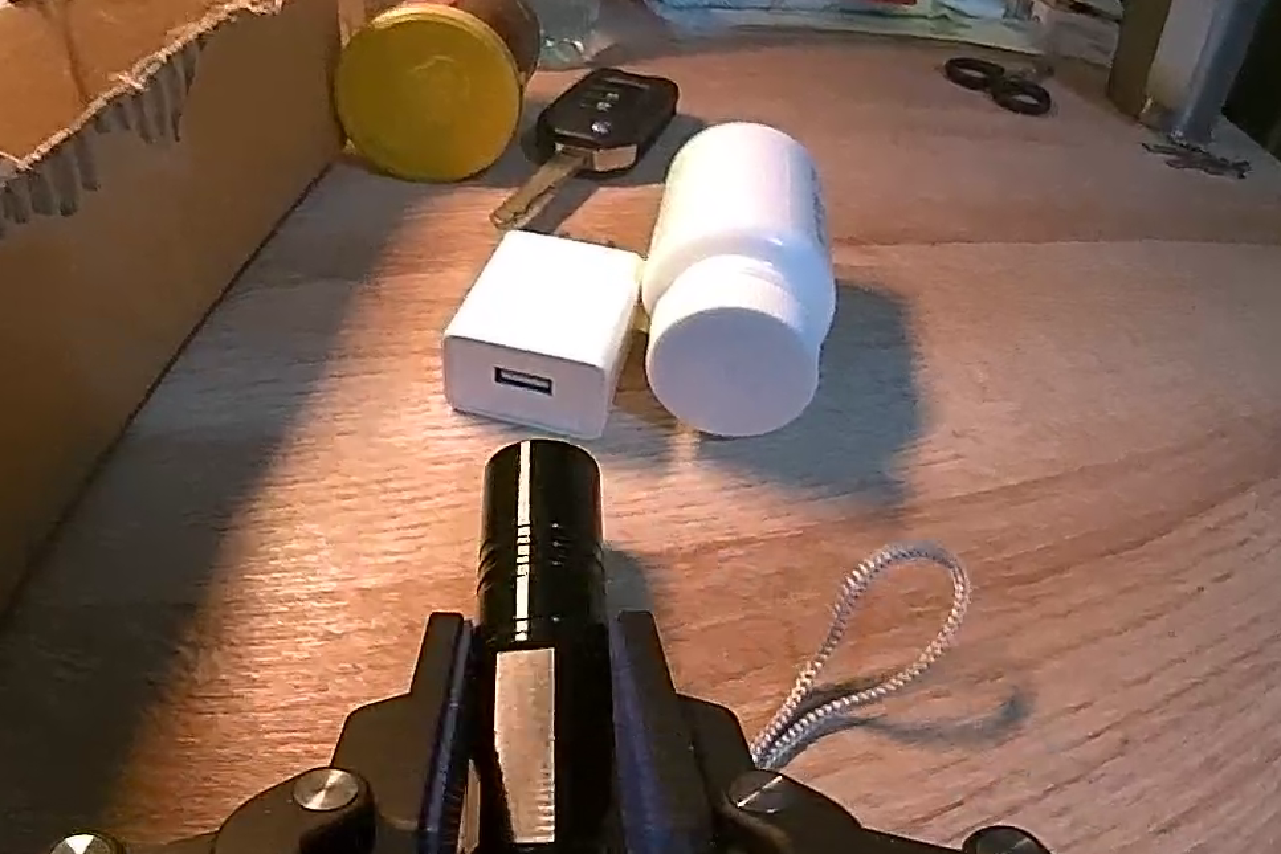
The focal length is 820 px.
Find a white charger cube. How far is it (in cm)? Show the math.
Location: (543, 338)
Endpoints: (454, 316), (628, 352)
Size in pixels = √((628 - 454)² + (352 - 316)²) = 178 px
Physical size ≈ 3.6 cm
Distance from the camera = focal length · physical size / size in pixels = 820 · 3.6 / 178 = 16.6 cm
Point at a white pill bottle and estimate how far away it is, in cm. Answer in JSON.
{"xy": [742, 278], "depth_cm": 15.1}
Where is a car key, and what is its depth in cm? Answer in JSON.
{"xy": [596, 126], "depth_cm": 24.2}
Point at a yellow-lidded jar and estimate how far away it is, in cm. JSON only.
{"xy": [437, 93], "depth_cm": 22.5}
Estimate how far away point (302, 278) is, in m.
0.207
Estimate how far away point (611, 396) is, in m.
0.163
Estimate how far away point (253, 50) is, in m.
0.172
